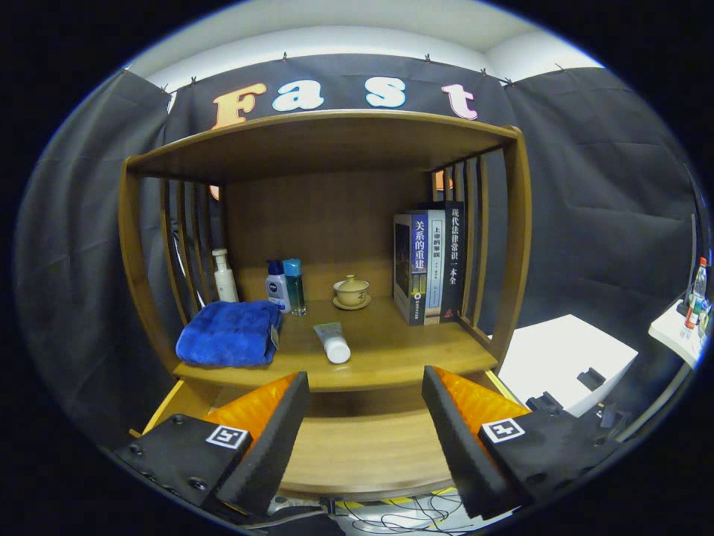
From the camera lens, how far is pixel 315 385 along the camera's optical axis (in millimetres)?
301

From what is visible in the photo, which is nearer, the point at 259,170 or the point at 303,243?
the point at 259,170

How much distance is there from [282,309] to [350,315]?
16.6 centimetres

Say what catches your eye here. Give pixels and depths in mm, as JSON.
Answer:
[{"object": "drawer", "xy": [365, 450], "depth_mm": 319}, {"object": "saucer", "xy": [356, 307], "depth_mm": 554}, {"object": "white box", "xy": [563, 357], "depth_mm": 546}, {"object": "white pump bottle", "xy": [225, 275], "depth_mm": 493}, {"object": "shelf roof", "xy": [328, 138], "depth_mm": 304}, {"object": "folded blue towel", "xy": [227, 333], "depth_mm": 339}]

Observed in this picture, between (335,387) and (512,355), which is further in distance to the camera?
(512,355)

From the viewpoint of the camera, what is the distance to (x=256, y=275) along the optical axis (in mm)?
628

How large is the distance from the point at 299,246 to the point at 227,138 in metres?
0.40

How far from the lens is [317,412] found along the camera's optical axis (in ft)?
1.31

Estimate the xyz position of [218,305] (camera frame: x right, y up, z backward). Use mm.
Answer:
(-280, -83, -429)

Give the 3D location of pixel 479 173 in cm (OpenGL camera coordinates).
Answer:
(22.6, 20.7, -38.4)

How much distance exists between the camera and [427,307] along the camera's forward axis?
0.46 meters

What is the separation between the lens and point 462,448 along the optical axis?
58 millimetres

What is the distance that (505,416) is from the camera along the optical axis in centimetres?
7.0

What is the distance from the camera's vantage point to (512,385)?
19.08 inches

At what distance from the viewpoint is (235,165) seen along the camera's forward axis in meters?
0.38

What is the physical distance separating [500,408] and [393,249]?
1.865ft

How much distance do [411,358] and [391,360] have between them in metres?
0.03

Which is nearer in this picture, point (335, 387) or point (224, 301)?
point (335, 387)
